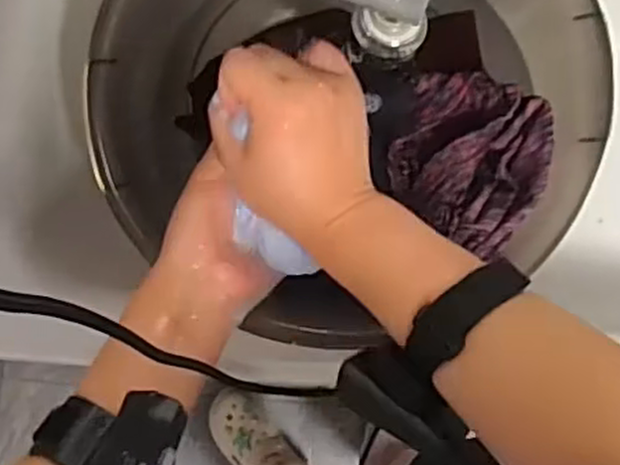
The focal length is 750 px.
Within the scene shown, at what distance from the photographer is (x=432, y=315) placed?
38.7 cm

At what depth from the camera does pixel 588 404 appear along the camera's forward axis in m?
0.328

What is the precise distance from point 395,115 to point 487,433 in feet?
1.147

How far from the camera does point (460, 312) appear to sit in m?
0.383

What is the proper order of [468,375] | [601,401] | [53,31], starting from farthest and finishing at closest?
[53,31] > [468,375] > [601,401]

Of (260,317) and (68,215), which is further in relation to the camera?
(68,215)

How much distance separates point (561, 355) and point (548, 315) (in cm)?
2.1

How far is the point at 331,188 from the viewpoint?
0.411 m

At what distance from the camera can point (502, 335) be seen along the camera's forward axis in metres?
0.356

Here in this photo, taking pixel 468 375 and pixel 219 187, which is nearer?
pixel 468 375

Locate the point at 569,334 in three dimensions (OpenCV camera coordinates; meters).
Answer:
(0.114, 0.045, 0.342)

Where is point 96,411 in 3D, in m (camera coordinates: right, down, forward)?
(-0.111, 0.093, 0.382)

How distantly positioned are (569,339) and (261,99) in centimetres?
18.6

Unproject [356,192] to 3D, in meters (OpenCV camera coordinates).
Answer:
(0.025, -0.022, 0.426)

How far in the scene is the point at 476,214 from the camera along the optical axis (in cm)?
59.3

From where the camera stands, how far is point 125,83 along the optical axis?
0.564m

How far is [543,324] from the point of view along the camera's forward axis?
1.142 ft

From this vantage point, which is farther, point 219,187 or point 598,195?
point 598,195

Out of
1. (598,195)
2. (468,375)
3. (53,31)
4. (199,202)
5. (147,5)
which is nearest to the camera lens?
(468,375)

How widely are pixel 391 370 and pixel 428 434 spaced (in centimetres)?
3.7

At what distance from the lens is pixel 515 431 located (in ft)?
1.140

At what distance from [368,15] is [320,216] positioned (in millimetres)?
154

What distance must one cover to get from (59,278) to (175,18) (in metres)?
0.244
